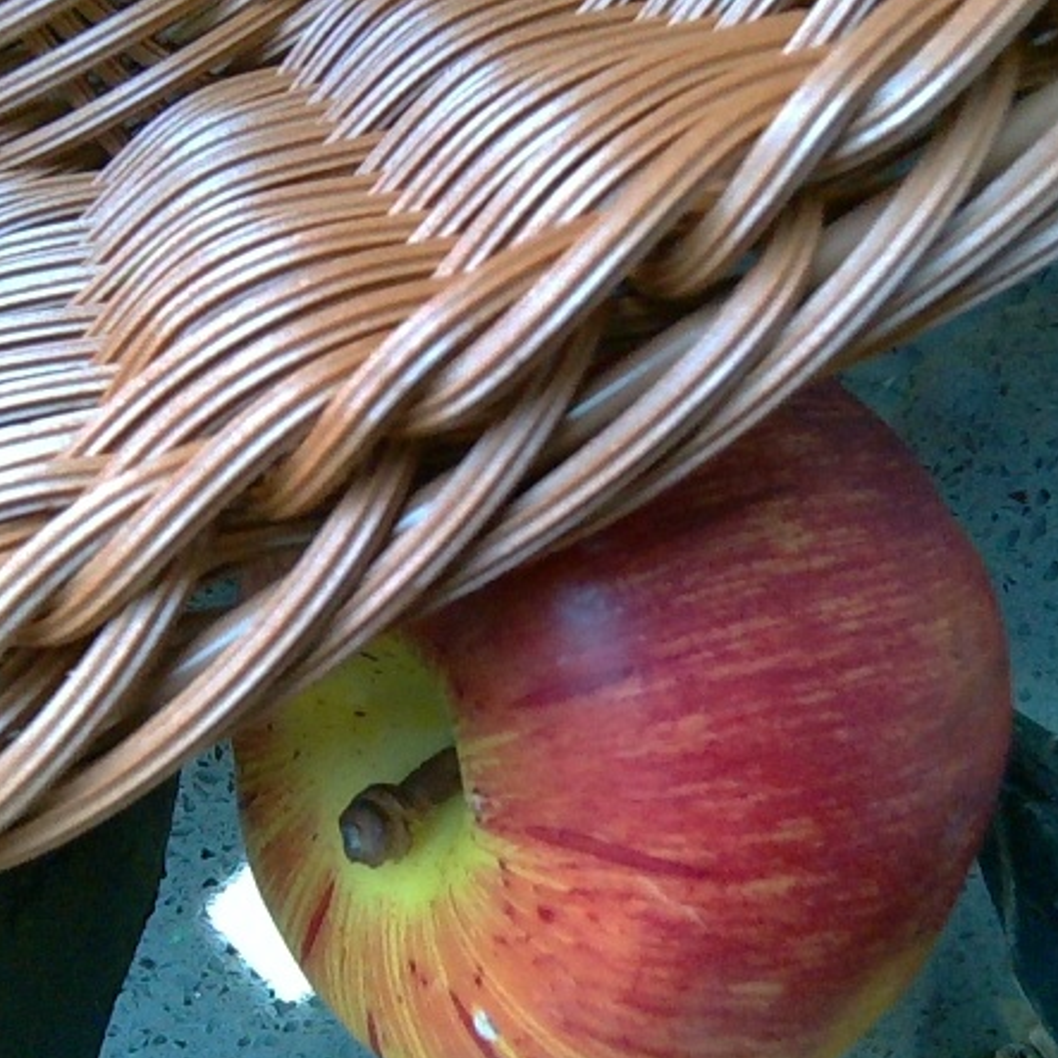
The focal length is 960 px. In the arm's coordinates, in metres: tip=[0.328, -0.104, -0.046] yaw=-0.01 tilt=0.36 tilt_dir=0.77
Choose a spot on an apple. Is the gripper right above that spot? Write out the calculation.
Apple: at (684, 851)
Where the gripper would land: (556, 716)
Gap right in the picture ≈ -0.007 m (measured in the arm's xy plane; from this camera angle, the point appears right of the landing spot)
Gap up in the picture ≈ 0.012 m (measured in the arm's xy plane; from this camera angle, the point appears below the landing spot)
Picture right, in the arm's axes = (cos(yaw), sin(yaw)) = (cos(-0.01), sin(-0.01)) = (1.000, -0.010)
Picture up, in the arm's axes = (-sin(yaw), cos(yaw)) = (0.010, 1.000)
Move = gap right · picture right + gap up · picture up = -0.007 · (1.000, -0.010) + 0.012 · (0.010, 1.000) = (-0.007, 0.012) m
New position = tip + move = (0.328, -0.104) + (-0.007, 0.012) = (0.321, -0.092) m
Distance to move = √((-0.007)² + 0.012²) = 0.014 m
Lined up (within 0.02 m)? 0.014 < 0.02, so yes
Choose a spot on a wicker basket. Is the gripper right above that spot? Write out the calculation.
Wicker basket: at (37, 486)
Where the gripper would land: (556, 716)
Gap right in the picture ≈ -0.044 m
Gap up in the picture ≈ 0.035 m
Picture right, in the arm's axes = (cos(yaw), sin(yaw)) = (cos(-0.01), sin(-0.01)) = (1.000, -0.010)
Picture up, in the arm's axes = (-sin(yaw), cos(yaw)) = (0.010, 1.000)
Move = gap right · picture right + gap up · picture up = -0.044 · (1.000, -0.010) + 0.035 · (0.010, 1.000) = (-0.044, 0.035) m
New position = tip + move = (0.328, -0.104) + (-0.044, 0.035) = (0.284, -0.069) m
Distance to move = √((-0.044)² + 0.035²) = 0.056 m
Lined up (within 0.02 m)? 0.056 ≥ 0.02, so no
